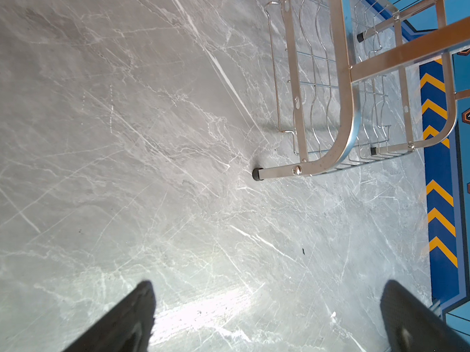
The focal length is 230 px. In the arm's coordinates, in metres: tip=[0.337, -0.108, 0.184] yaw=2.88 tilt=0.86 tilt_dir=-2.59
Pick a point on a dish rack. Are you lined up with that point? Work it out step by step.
Dish rack: at (346, 56)
Where the gripper would land, going straight down: (155, 235)
Gap right in the picture ≈ 0.097 m
Gap up in the picture ≈ 0.139 m
Picture right, in the arm's axes = (cos(yaw), sin(yaw)) = (cos(2.88), sin(2.88)) = (-0.966, 0.259)
Picture up, in the arm's axes = (-sin(yaw), cos(yaw)) = (-0.259, -0.966)
Move = gap right × picture right + gap up × picture up = 0.097 × (-0.966, 0.259) + 0.139 × (-0.259, -0.966) = (-0.130, -0.109) m
Target = tip + move = (0.337, -0.108) + (-0.130, -0.109) = (0.207, -0.217) m
Length of the move = √((-0.130)² + (-0.109)²) = 0.170 m
Lined up (within 0.02 m)? 0.170 ≥ 0.02, so no
